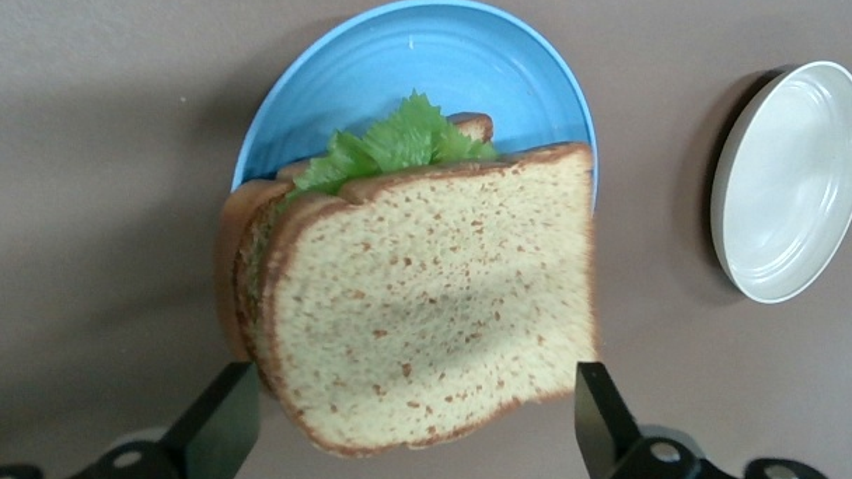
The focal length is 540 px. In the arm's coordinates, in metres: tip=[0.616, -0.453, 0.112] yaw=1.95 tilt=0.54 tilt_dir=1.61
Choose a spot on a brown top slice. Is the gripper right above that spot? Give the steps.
Brown top slice: at (436, 317)
Spot straight below the gripper: (372, 318)
Error right in the picture ~ 0.025 m
Error up in the picture ~ -0.007 m
Picture right, in the arm's axes = (cos(yaw), sin(yaw)) = (cos(1.95), sin(1.95)) = (-0.370, 0.929)
Picture up, in the arm's axes = (-sin(yaw), cos(yaw)) = (-0.929, -0.370)
Move = error right * picture right + error up * picture up = 0.025 * (-0.370, 0.929) + (-0.007) * (-0.929, -0.370) = (-0.003, 0.026) m
Goal = tip + move = (0.616, -0.453) + (-0.003, 0.026) = (0.613, -0.427) m
Distance to move = sqrt((-0.003)**2 + 0.026**2) = 0.026 m
Lined up (within 0.02 m)? 0.026 >= 0.02, so no
